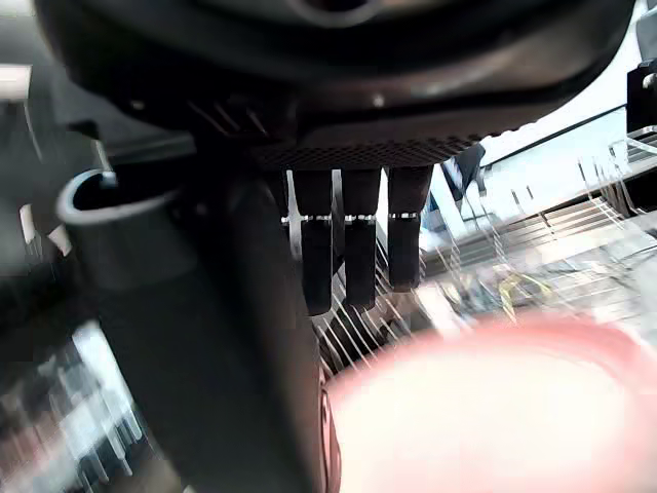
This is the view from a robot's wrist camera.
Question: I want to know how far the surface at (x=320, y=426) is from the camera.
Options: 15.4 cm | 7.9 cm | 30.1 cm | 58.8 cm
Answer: 7.9 cm

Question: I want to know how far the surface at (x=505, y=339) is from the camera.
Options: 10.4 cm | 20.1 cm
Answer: 20.1 cm

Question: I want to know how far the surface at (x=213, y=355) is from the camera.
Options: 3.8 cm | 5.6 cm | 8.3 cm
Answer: 5.6 cm

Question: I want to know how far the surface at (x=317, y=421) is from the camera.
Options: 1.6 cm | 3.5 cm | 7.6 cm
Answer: 7.6 cm

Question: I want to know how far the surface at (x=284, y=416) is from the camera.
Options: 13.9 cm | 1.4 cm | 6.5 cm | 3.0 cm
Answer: 6.5 cm

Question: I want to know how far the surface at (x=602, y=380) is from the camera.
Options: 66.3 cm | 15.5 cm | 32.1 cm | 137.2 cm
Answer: 15.5 cm

